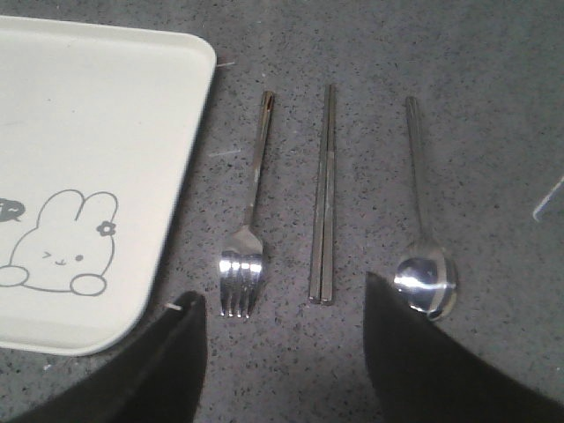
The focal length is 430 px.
Input: State the up/down offset of the white plate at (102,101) from the gripper's pointing line in the tool frame. Give it in centimetres.
Output: up: 2.5cm
Input: In this image, is the fork less than 30cm from the tips of the fingers? Return a boolean.
Output: true
Input: What left-right shift would put the TCP in line with the white plate (centimetres)?
Output: left: 14.1cm
Input: Quick sanity check: is the spoon closer than 12cm to the end effector tips? Return a boolean.
Output: false
Input: How far is it, along the gripper's heading, from the fingertips to the white plate (centimetres)?
Output: 24.3cm
